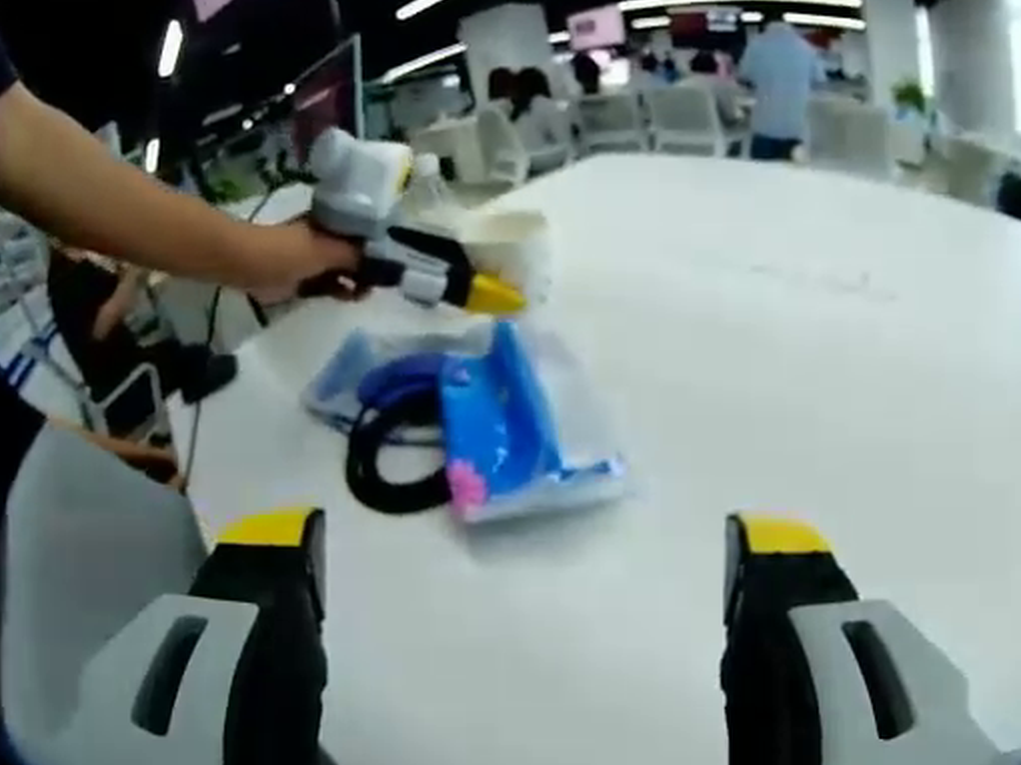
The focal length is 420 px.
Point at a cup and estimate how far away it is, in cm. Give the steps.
Pixel: (509, 243)
Edges: (472, 262), (548, 257)
Span in pixels = √((548 - 472)² + (262 - 257)²) = 76 px
Actual span ≈ 5.8 cm
Depth = focal length × actual span / span in pixels = 420 × 5.8 / 76 = 32.1 cm
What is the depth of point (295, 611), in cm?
6.0
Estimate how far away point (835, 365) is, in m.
0.280
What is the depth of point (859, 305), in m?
0.334
